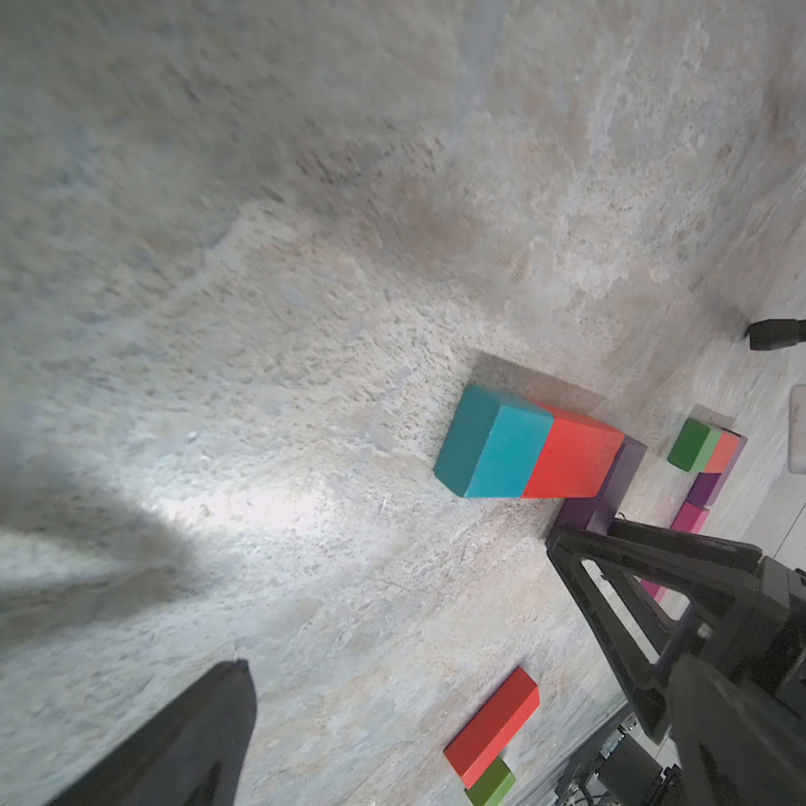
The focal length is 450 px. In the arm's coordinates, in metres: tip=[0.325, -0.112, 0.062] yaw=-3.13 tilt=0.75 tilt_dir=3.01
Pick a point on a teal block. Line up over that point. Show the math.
Teal block: pixel (497, 434)
Where the gripper would land: (344, 542)
Gap right in the image: about 0.043 m
Gap up in the image: about 0.022 m
Image right, in the arm's axes = (cos(yaw), sin(yaw)) = (cos(-3.13), sin(-3.13)) = (-1.000, -0.012)
Image up, in the arm's axes = (-sin(yaw), cos(yaw)) = (0.012, -1.000)
Move = gap right * image right + gap up * image up = 0.043 * (-1.000, -0.012) + 0.022 * (0.012, -1.000) = (-0.043, -0.023) m
New position = tip + move = (0.325, -0.112) + (-0.043, -0.023) = (0.282, -0.135) m
Length of the move = sqrt((-0.043)^2 + (-0.023)^2) = 0.049 m
Already lined up (within 0.02 m)? 0.049 >= 0.02, so no
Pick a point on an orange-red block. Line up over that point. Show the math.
Orange-red block: pixel (582, 443)
Where the gripper would land: (344, 542)
Gap right in the image: about 0.087 m
Gap up in the image: about -0.001 m
Image right, in the arm's axes = (cos(yaw), sin(yaw)) = (cos(-3.13), sin(-3.13)) = (-1.000, -0.012)
Image up, in the arm's axes = (-sin(yaw), cos(yaw)) = (0.012, -1.000)
Move = gap right * image right + gap up * image up = 0.087 * (-1.000, -0.012) + (-0.001) * (0.012, -1.000) = (-0.087, 0.000) m
New position = tip + move = (0.325, -0.112) + (-0.087, 0.000) = (0.238, -0.112) m
Length of the move = sqrt((-0.087)^2 + 0.000^2) = 0.087 m
Already lined up (within 0.02 m)? 0.087 >= 0.02, so no
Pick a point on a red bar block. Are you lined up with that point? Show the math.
Red bar block: pixel (510, 706)
Where the gripper would land: (344, 542)
Gap right in the image: about 0.070 m
Gap up in the image: about -0.163 m
Image right, in the arm's axes = (cos(yaw), sin(yaw)) = (cos(-3.13), sin(-3.13)) = (-1.000, -0.012)
Image up, in the arm's axes = (-sin(yaw), cos(yaw)) = (0.012, -1.000)
Move = gap right * image right + gap up * image up = 0.070 * (-1.000, -0.012) + (-0.163) * (0.012, -1.000) = (-0.072, 0.162) m
New position = tip + move = (0.325, -0.112) + (-0.072, 0.162) = (0.253, 0.050) m
Length of the move = sqrt((-0.072)^2 + 0.162^2) = 0.177 m
Lined up (within 0.02 m)? 0.177 >= 0.02, so no
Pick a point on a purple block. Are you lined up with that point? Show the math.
Purple block: pixel (586, 513)
Where the gripper would land: (344, 542)
Gap right in the image: about 0.106 m
Gap up in the image: about -0.048 m (measured in the arm's xy plane; from this camera angle, the point appears above the landing spot)
Image right, in the arm's axes = (cos(yaw), sin(yaw)) = (cos(-3.13), sin(-3.13)) = (-1.000, -0.012)
Image up, in the arm's axes = (-sin(yaw), cos(yaw)) = (0.012, -1.000)
Move = gap right * image right + gap up * image up = 0.106 * (-1.000, -0.012) + (-0.048) * (0.012, -1.000) = (-0.107, 0.047) m
New position = tip + move = (0.325, -0.112) + (-0.107, 0.047) = (0.218, -0.065) m
Length of the move = sqrt((-0.107)^2 + 0.047^2) = 0.117 m
Lined up (within 0.02 m)? 0.117 >= 0.02, so no
